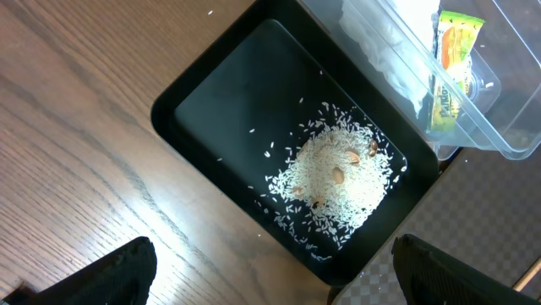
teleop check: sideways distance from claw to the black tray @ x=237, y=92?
0.038 m to the left.

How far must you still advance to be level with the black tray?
~0.230 m.

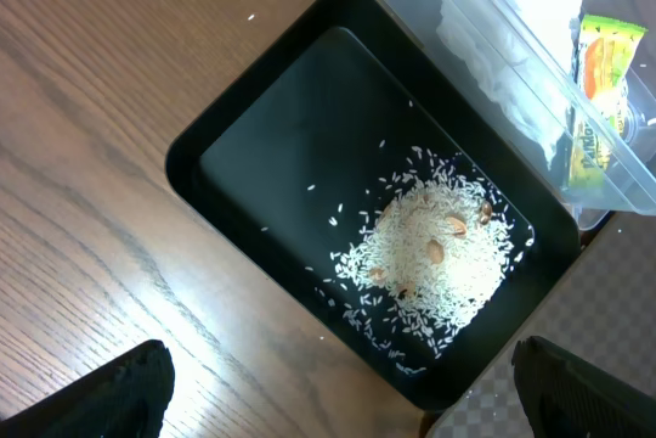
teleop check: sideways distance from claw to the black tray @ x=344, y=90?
0.003 m to the right.

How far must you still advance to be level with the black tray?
~0.251 m.

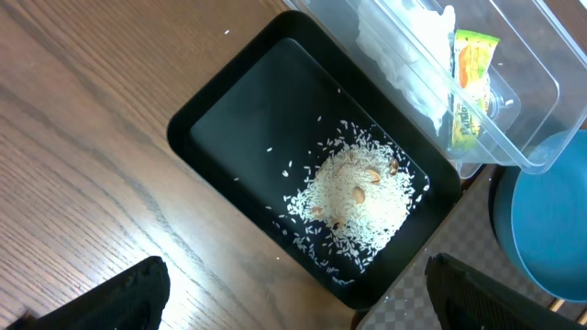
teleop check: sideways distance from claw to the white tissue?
0.120 m to the right.

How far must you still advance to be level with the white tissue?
~0.250 m.

